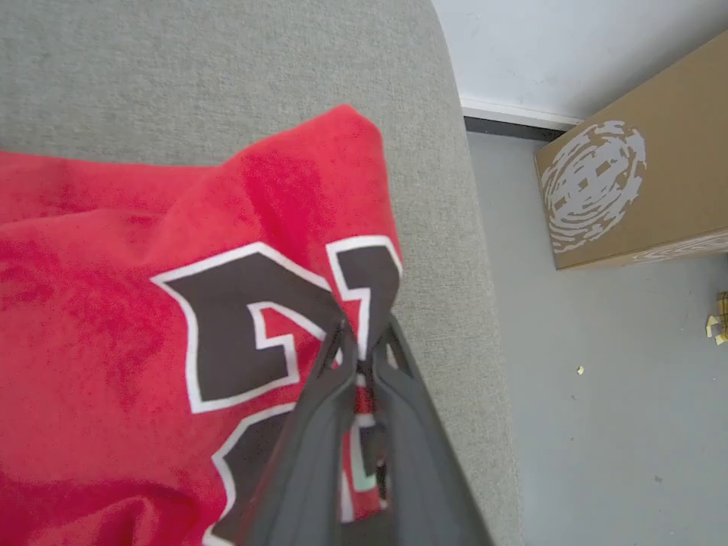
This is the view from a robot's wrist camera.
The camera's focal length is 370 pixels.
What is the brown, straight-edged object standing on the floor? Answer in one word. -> Box
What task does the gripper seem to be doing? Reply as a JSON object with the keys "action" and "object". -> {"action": "gripping or handling", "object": "red cloth with black and white lettering"}
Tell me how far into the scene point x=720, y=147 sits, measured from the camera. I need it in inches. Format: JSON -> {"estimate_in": 17}
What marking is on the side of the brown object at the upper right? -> A pale, broken circular swirl pattern
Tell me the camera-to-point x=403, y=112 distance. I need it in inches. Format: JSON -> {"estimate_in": 9}
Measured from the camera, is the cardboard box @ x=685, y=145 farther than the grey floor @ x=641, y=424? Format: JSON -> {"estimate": false}
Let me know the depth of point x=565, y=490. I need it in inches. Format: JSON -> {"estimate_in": 24}
